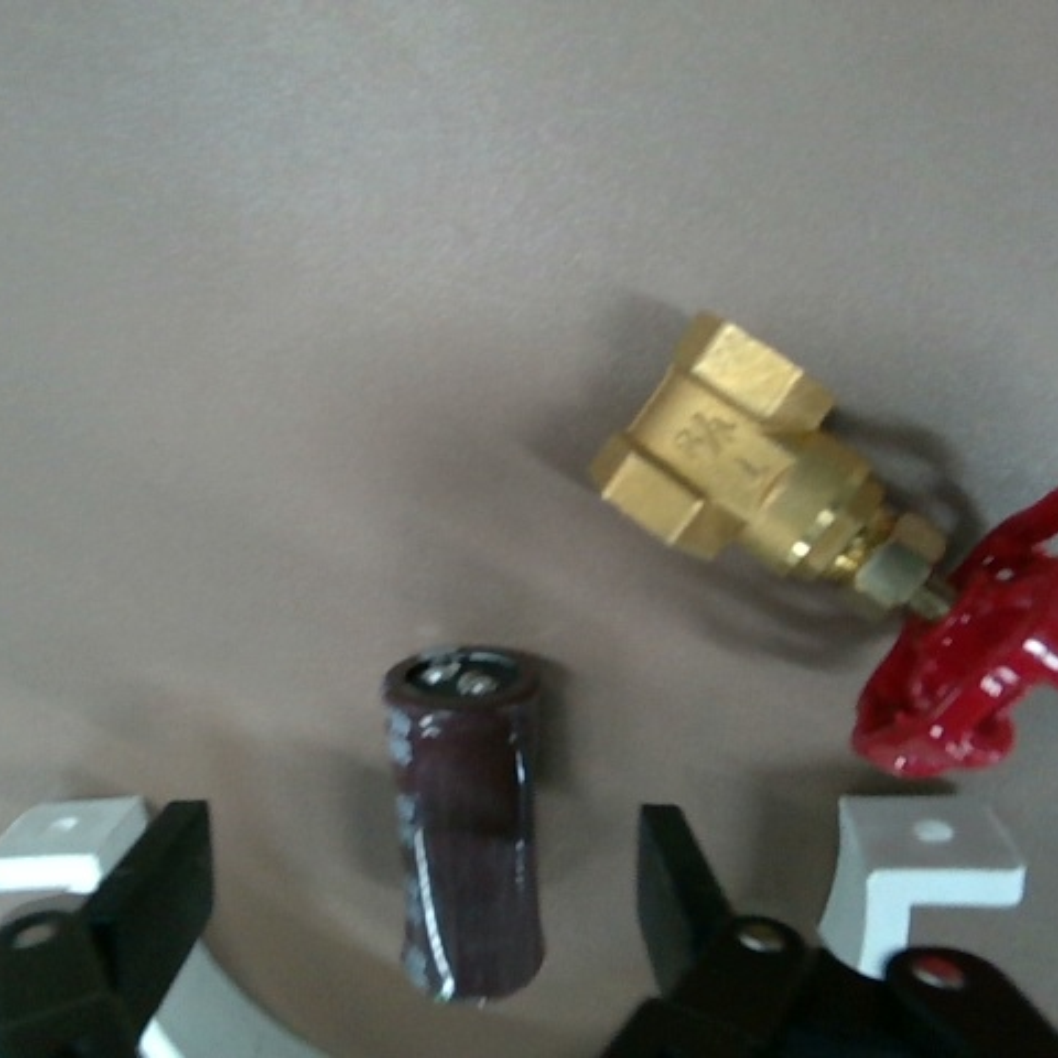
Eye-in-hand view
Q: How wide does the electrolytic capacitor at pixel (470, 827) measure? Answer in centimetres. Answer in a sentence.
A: The real width of the electrolytic capacitor at pixel (470, 827) is roughly 2.5 centimetres.
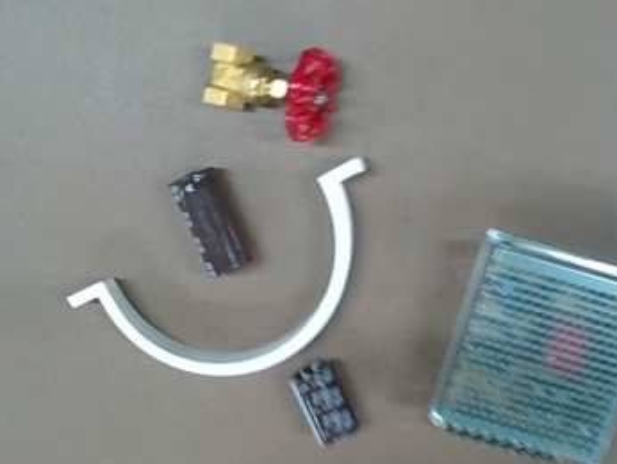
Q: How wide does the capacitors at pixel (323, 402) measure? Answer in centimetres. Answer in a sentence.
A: The real width of the capacitors at pixel (323, 402) is roughly 2.9 centimetres.
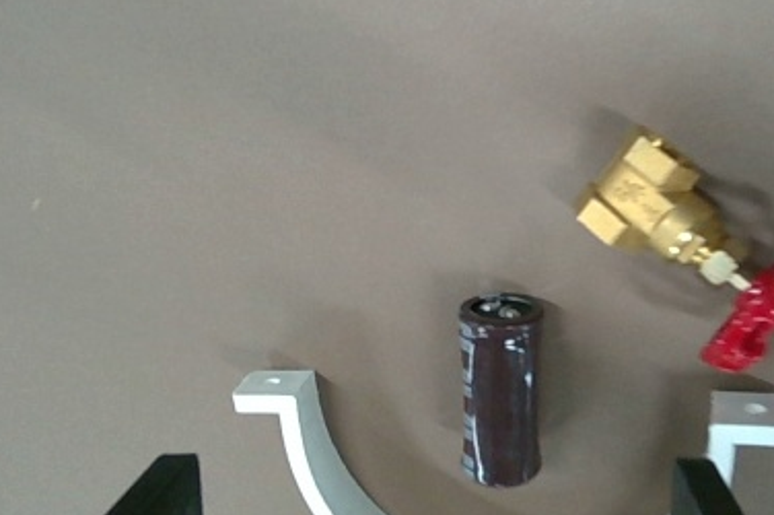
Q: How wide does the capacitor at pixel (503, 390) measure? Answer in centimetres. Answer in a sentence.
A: The real width of the capacitor at pixel (503, 390) is roughly 2.5 centimetres.
